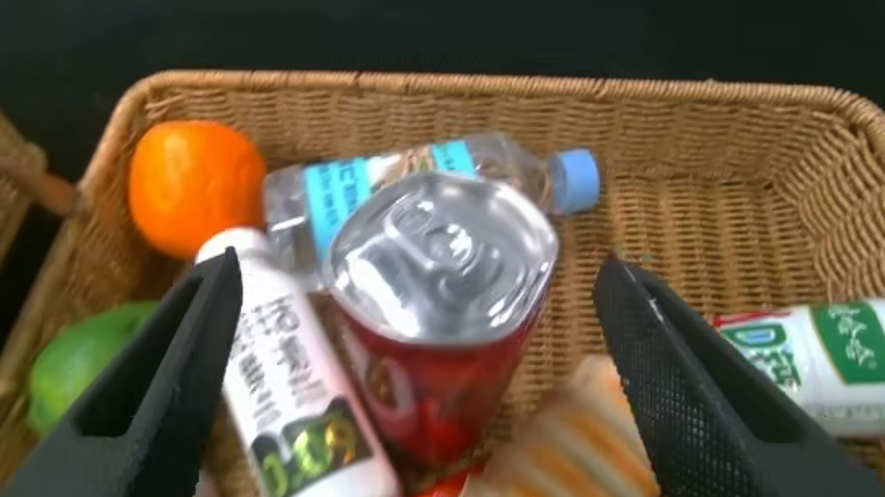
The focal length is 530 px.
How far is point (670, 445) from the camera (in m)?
0.095
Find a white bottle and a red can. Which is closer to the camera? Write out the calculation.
White bottle: at (328, 483), depth ≈ 19.9 cm
Red can: at (444, 250), depth ≈ 13.6 cm
Compare the depths: 13.6 < 19.9
Closer: red can
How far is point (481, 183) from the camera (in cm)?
14.5
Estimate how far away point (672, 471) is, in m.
0.095
